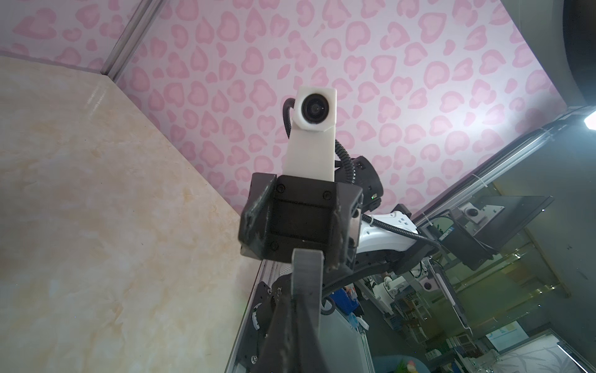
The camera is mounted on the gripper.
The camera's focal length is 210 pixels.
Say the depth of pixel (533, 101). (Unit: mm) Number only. 600
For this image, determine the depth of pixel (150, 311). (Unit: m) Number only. 0.344
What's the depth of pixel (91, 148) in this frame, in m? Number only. 0.444
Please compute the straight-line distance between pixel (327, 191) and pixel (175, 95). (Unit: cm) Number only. 71.3
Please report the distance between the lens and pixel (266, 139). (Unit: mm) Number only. 706
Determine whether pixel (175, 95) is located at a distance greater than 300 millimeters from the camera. Yes
